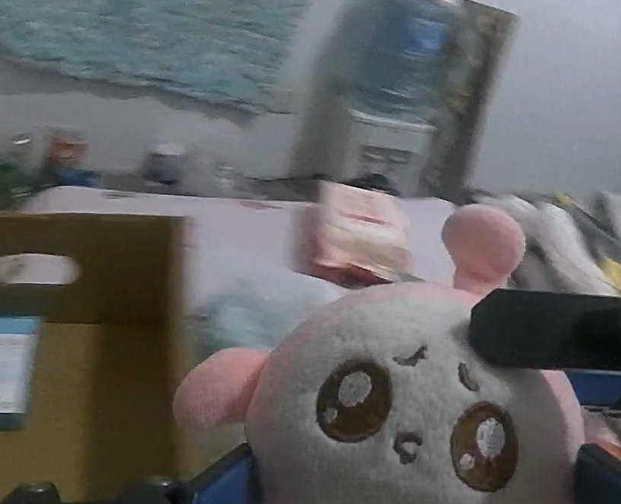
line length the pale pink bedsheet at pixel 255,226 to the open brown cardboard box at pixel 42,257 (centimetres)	32
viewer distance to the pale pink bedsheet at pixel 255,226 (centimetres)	72
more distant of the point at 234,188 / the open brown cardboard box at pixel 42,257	point at 234,188
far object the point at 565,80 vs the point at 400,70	point at 565,80
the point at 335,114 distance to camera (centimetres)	184
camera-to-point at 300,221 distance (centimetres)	75
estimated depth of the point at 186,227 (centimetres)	45
